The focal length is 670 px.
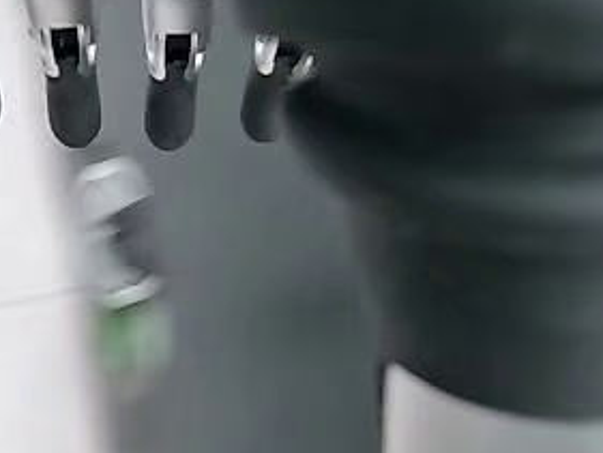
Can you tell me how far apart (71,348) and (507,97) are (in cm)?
61.1

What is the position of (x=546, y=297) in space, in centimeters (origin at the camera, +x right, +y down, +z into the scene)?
(2.3, 0.7, 7.0)

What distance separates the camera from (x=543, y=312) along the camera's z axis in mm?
71

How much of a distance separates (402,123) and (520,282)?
19 millimetres

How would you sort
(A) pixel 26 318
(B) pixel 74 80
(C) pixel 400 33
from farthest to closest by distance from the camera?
1. (A) pixel 26 318
2. (B) pixel 74 80
3. (C) pixel 400 33

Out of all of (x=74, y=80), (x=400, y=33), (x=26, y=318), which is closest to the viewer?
(x=400, y=33)

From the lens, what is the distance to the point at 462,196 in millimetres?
66

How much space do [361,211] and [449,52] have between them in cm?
1.9

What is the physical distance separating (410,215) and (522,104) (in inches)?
0.55

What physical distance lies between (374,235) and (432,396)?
21mm

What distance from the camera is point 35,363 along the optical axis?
1.929 feet

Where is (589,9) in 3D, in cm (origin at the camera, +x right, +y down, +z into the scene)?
(2.0, -1.5, 5.6)

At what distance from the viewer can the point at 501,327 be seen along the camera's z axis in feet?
0.24

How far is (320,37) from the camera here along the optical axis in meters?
0.07

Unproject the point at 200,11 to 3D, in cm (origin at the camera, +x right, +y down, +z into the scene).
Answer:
(-2.4, -5.0, 16.6)

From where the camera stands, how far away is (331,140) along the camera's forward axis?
71mm

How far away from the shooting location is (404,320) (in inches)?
3.02

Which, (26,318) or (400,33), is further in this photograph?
(26,318)

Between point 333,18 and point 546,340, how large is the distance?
38 mm

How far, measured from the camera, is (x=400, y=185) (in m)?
0.07

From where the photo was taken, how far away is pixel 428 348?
7.7 centimetres
